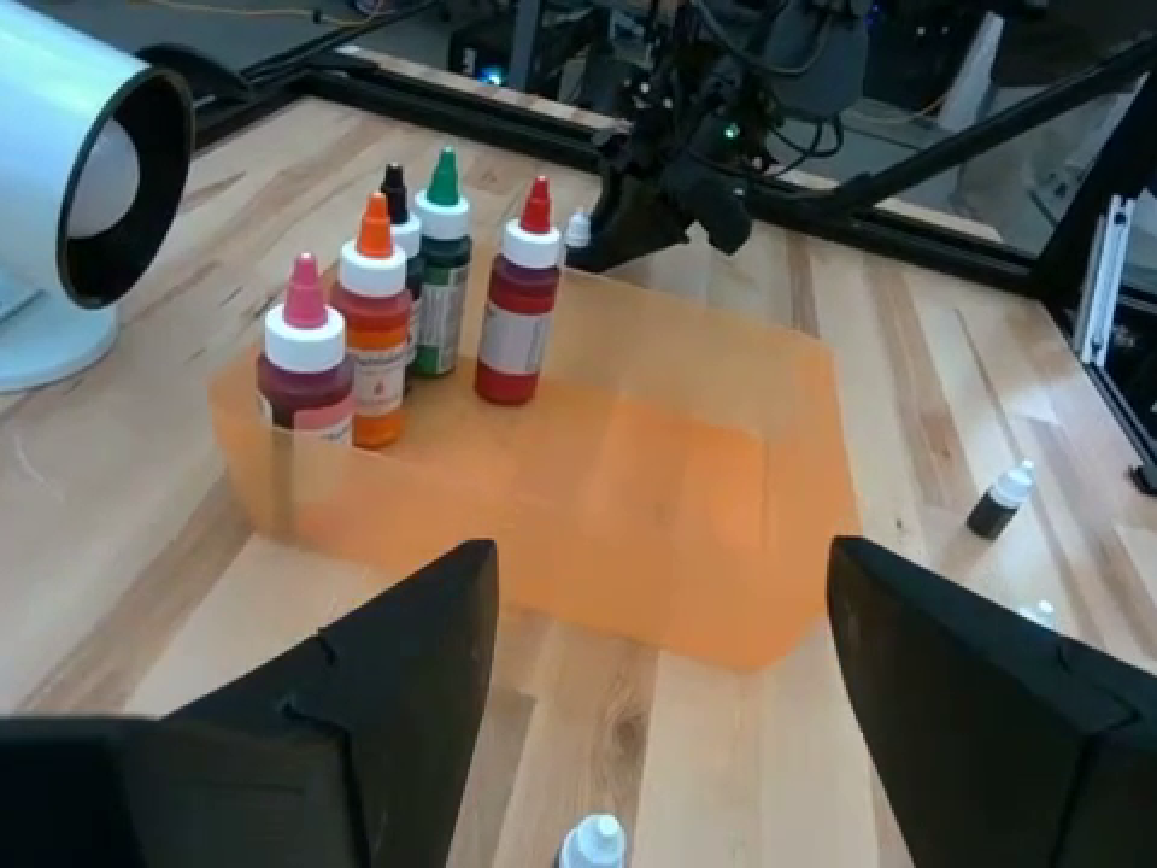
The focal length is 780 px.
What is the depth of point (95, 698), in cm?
25.3
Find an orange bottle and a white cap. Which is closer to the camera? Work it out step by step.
Orange bottle: at (369, 297), depth ≈ 32.3 cm
White cap: at (307, 350), depth ≈ 27.1 cm
Depths: 27.1 < 32.3
Answer: white cap
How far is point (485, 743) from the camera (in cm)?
27.3
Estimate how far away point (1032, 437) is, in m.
0.533
